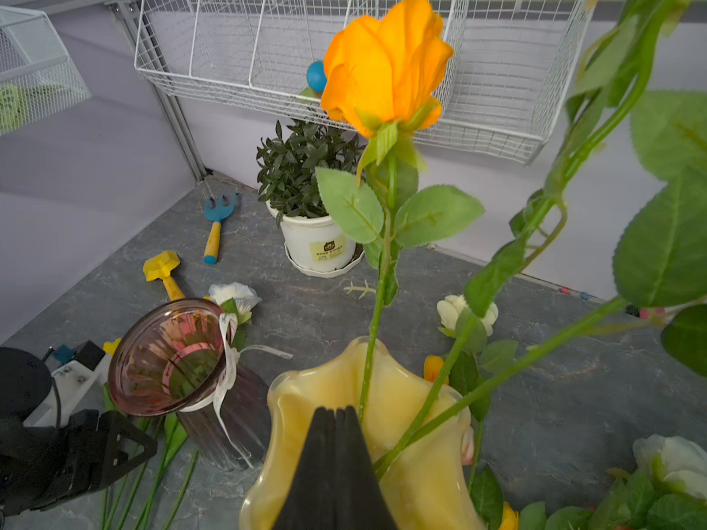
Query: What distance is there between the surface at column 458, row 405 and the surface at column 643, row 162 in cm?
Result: 15 cm
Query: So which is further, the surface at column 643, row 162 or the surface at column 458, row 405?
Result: The surface at column 458, row 405
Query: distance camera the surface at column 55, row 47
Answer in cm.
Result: 37 cm
